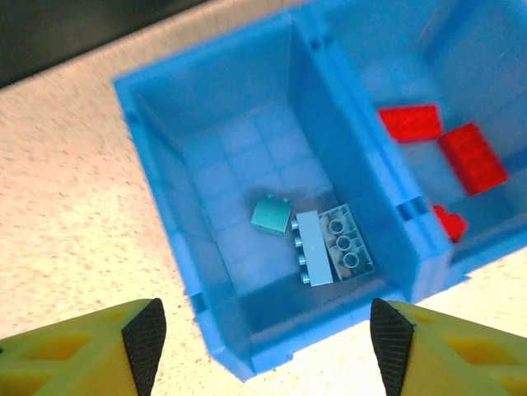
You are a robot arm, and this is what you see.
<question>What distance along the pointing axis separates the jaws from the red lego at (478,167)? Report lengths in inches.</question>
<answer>8.4</answer>
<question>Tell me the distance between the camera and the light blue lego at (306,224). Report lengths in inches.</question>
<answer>11.0</answer>
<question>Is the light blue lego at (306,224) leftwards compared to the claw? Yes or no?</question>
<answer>No</answer>
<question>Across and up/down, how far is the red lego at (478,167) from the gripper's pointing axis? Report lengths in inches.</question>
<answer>right 7.7 and down 1.4</answer>
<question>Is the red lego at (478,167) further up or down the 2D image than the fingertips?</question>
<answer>Up</answer>
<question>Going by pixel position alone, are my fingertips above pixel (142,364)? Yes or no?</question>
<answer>Yes</answer>
